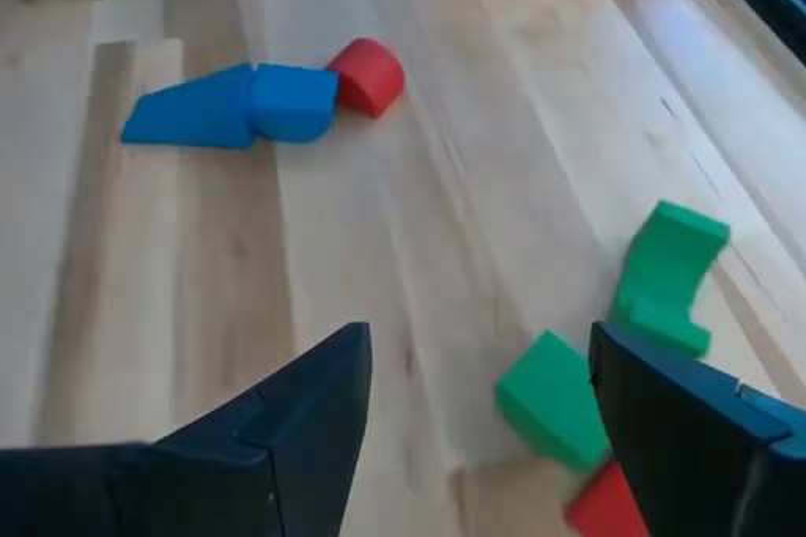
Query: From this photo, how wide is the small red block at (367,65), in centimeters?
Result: around 3.4cm
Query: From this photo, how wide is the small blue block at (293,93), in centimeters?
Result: around 3.6cm
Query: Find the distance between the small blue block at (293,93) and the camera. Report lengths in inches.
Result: around 9.1in
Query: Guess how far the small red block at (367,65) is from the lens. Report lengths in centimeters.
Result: around 25.0cm
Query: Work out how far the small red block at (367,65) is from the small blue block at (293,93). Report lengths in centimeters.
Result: around 4.1cm
